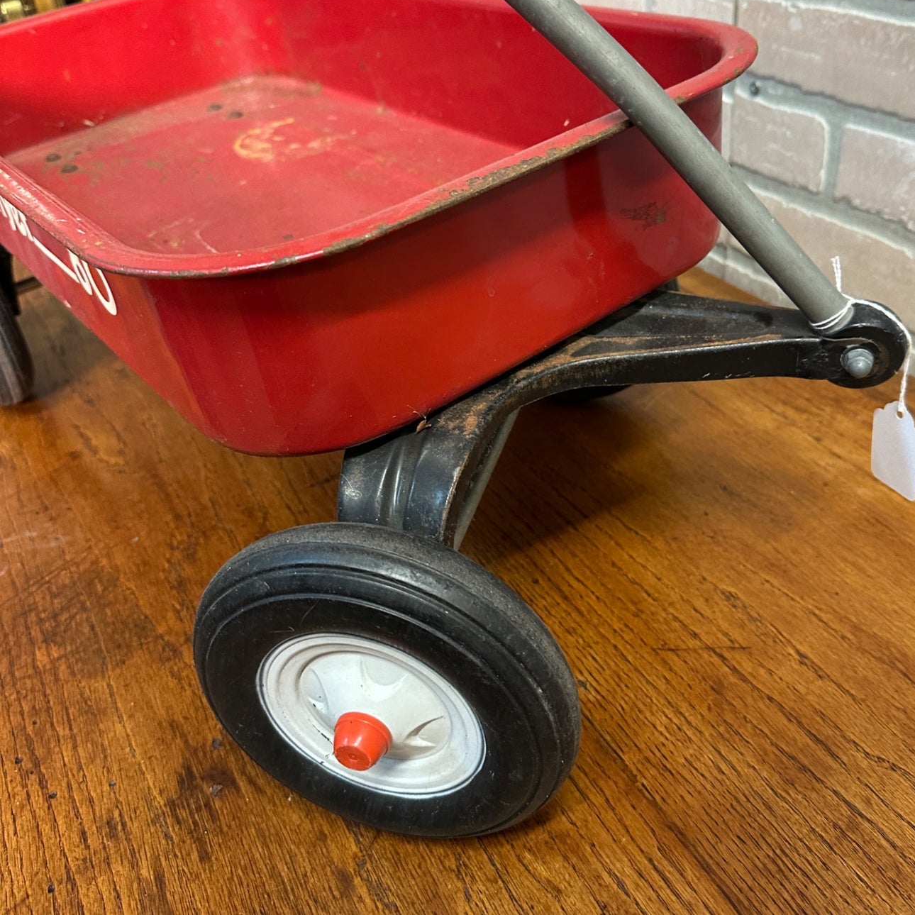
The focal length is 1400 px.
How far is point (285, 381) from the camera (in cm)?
56.2
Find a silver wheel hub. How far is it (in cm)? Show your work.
Pixel: (379, 695)
Edge pixels: (262, 662), (481, 760)
Size in the image = sqrt((481 - 262)^2 + (760 - 662)^2) = 240 px
True size ≈ 10.2 cm
Distance = focal length * true size / size in the image = 1400 * 10.2 / 240 = 59.5 cm
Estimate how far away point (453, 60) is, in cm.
83.2
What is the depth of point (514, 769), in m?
0.56
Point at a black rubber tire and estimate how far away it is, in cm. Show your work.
Pixel: (408, 622)
Edge pixels: (214, 579), (574, 754)
Size in the image = sqrt((574 - 214)^2 + (754 - 579)^2) = 400 px
True size ≈ 15.8 cm
Distance = focal length * true size / size in the image = 1400 * 15.8 / 400 = 55.3 cm
